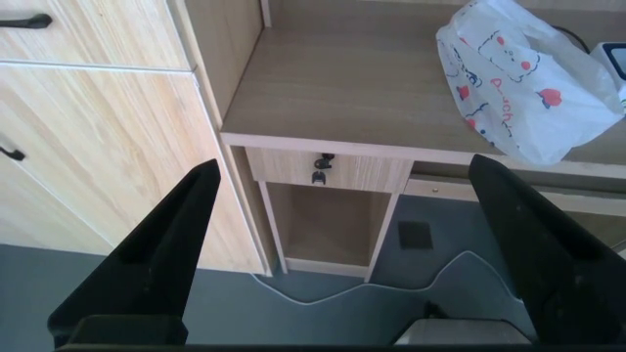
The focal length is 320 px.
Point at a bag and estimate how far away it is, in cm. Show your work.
Pixel: (528, 83)
Opposite edges: (446, 25), (592, 139)
Size in pixels = sqrt((592 - 446)**2 + (139 - 25)**2) = 185 px
Physical size ~ 22.4 cm
Depth = focal length * physical size / size in pixels = 320 * 22.4 / 185 = 38.7 cm
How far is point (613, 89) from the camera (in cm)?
37.8
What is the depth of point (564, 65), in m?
0.450
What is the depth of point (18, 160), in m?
0.550
